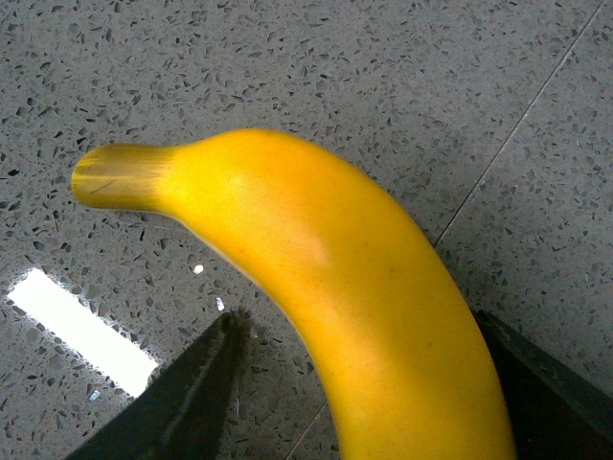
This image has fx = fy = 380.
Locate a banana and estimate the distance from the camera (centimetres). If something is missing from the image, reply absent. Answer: (316, 260), 8 centimeters
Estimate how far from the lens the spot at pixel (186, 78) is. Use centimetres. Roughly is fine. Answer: 12
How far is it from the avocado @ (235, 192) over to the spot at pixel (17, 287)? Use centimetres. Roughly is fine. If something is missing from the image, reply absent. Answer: absent
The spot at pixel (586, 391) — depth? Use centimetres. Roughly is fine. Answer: 7
